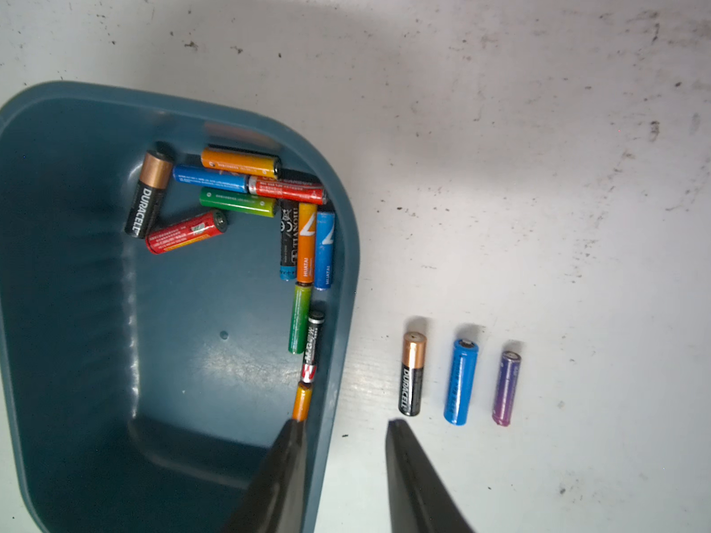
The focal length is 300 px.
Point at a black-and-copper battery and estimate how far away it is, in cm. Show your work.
Location: (413, 340)
Opposite edges: (408, 415), (415, 332)
Size in the image = √((415 − 408)² + (415 − 332)²) = 83 px
Actual size ≈ 4.9 cm
Distance = focal length × actual size ÷ size in the image = 300 × 4.9 ÷ 83 = 17.7 cm
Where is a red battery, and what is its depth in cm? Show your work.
Location: (208, 225)
Opposite edges: (147, 247), (226, 218)
Size in the image = √((226 − 147)² + (247 − 218)²) = 84 px
Actual size ≈ 5.2 cm
Distance = focal length × actual size ÷ size in the image = 300 × 5.2 ÷ 84 = 18.6 cm
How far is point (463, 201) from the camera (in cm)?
16.5
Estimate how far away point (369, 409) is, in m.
0.202
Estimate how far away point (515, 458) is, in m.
0.199
